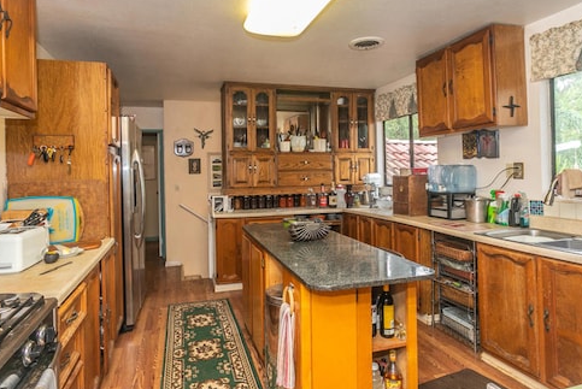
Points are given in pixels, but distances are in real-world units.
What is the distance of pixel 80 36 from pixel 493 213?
3507 mm

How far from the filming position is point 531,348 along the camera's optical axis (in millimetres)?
2165

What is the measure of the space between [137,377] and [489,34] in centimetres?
342

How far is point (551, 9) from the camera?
235cm

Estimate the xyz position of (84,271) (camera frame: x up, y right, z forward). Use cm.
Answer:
(-37, -101, 177)

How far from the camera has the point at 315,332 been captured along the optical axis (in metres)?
1.62

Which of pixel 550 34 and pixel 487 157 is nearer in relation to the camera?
pixel 550 34

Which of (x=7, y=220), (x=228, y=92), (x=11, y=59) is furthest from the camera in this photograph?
(x=228, y=92)

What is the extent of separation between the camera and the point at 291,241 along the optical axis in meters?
2.39

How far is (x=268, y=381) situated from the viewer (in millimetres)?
2158

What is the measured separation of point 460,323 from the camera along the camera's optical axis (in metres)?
2.74

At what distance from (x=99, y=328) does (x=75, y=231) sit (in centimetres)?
65

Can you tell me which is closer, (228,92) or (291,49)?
(291,49)

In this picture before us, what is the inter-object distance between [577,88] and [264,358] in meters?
2.78

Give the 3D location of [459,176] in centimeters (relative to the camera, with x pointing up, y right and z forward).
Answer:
(17, 155, 328)

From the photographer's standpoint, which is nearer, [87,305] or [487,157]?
[87,305]

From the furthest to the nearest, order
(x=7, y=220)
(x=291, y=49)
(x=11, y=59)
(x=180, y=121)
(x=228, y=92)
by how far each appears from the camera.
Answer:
(x=180, y=121), (x=228, y=92), (x=291, y=49), (x=7, y=220), (x=11, y=59)

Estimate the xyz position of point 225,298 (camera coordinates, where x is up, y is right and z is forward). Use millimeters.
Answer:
(-1100, -700, 3918)

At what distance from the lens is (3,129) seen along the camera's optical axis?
7.47 feet

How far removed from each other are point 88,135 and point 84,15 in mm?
780

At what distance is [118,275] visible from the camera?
2871 millimetres

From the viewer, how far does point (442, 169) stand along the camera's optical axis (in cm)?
343

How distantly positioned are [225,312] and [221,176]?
2.15 meters
